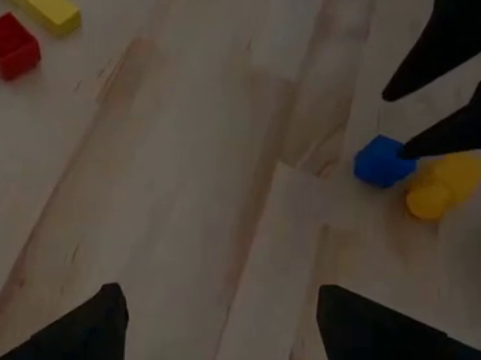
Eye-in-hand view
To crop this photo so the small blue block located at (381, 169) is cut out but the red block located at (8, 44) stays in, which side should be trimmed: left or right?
right
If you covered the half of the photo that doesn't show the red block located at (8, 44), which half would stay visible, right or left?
left
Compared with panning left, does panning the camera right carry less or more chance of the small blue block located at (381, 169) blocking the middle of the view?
more
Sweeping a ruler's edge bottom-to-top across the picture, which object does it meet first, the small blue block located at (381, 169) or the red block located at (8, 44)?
the small blue block
